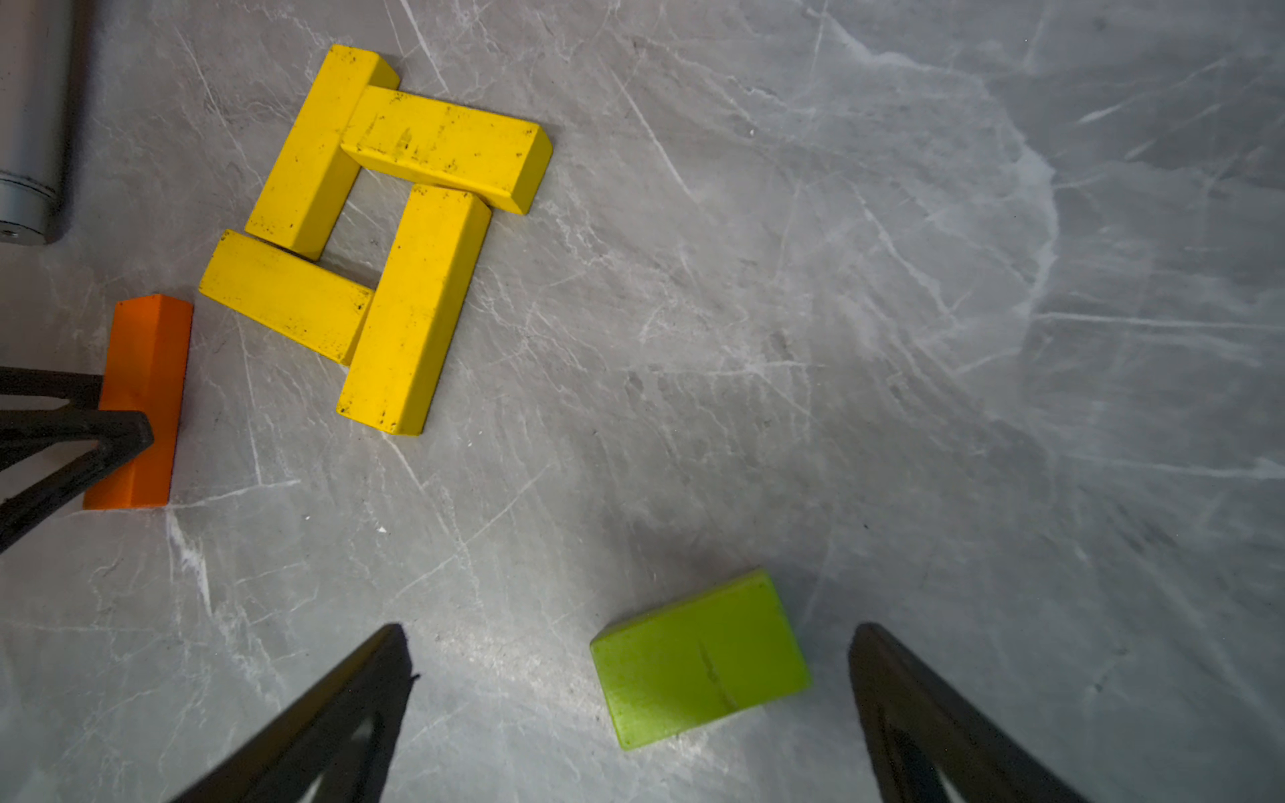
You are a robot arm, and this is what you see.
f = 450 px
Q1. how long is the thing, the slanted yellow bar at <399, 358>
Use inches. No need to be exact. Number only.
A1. 4

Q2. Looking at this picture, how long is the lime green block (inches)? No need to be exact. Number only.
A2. 2

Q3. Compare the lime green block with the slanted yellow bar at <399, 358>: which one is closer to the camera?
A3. lime green block

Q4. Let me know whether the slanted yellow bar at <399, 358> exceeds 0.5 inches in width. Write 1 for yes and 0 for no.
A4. 1

